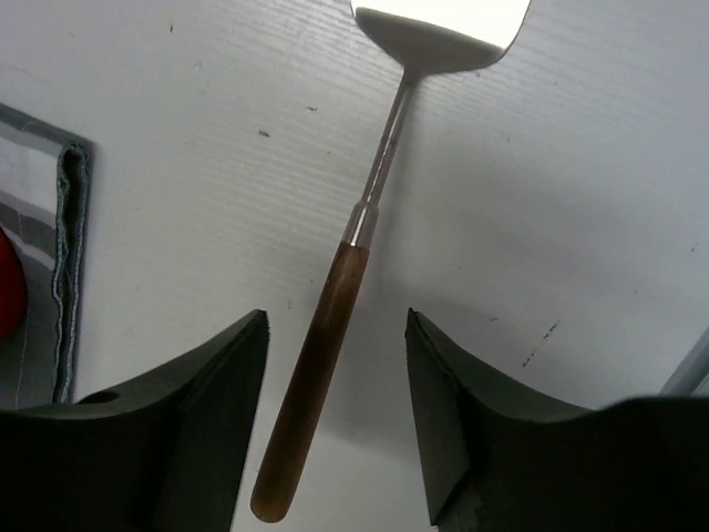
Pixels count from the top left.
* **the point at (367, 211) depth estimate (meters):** 0.15
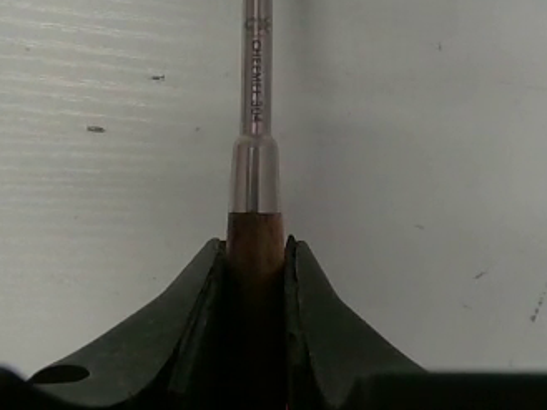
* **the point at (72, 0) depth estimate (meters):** 0.16
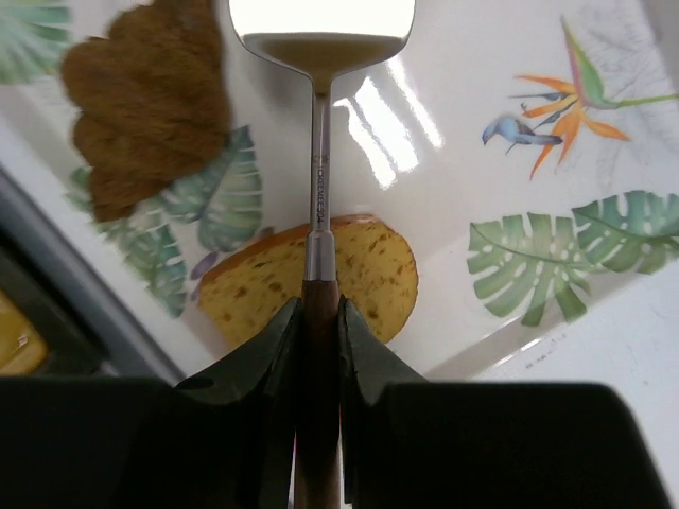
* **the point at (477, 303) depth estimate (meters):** 0.25
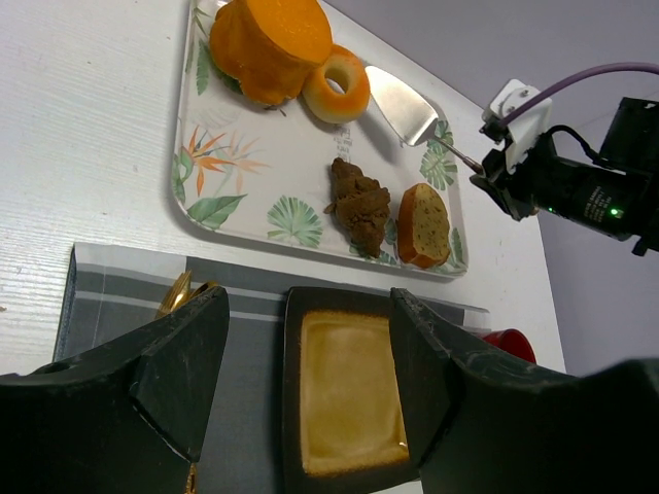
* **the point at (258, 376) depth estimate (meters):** 0.37
